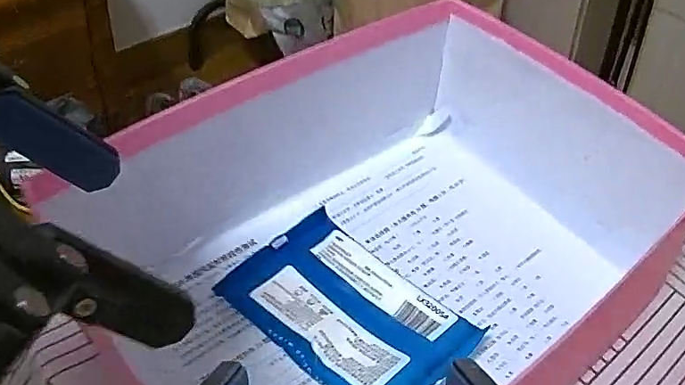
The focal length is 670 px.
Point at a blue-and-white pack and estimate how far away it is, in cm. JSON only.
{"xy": [356, 327], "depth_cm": 33.9}
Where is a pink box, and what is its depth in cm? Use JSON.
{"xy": [505, 178], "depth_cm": 43.8}
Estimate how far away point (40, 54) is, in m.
1.011
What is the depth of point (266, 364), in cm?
33.8
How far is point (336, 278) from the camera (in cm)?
36.0
